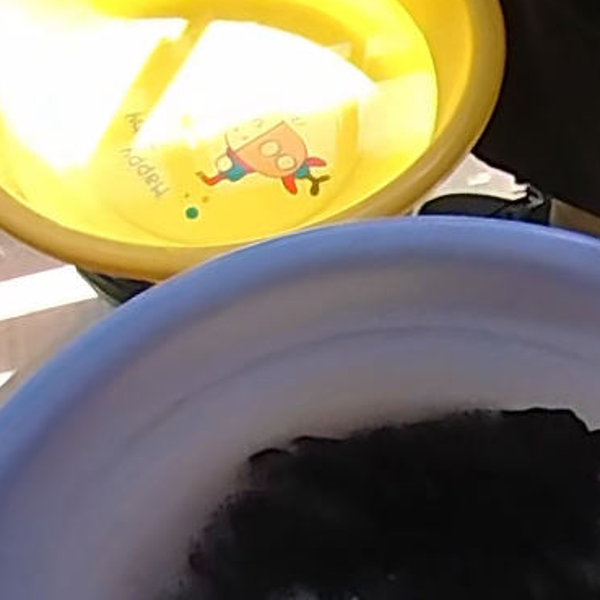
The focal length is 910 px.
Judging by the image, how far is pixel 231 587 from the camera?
1.410ft

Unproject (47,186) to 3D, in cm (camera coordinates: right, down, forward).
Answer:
(-15.8, -7.2, 56.2)

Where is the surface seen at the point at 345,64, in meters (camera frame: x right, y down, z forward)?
(0.031, -0.165, 0.621)

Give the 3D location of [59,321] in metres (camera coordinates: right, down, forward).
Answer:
(-0.214, 0.015, 0.814)

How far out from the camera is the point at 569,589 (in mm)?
429

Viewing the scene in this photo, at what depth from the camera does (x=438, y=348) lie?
0.434 meters

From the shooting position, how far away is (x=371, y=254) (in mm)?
391

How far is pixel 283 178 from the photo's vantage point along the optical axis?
589 mm

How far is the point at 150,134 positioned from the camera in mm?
604

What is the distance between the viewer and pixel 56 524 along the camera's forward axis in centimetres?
38.9

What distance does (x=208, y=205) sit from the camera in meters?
0.581

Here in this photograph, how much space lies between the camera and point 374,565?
0.436 m
